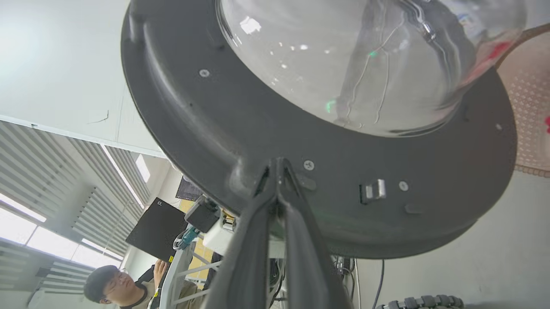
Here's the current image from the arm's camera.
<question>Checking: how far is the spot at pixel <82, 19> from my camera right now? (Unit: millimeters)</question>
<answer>870 millimeters</answer>
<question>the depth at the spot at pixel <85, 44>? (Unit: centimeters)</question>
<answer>85.2 centimeters</answer>
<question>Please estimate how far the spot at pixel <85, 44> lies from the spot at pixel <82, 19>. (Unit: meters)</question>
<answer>0.131 meters</answer>
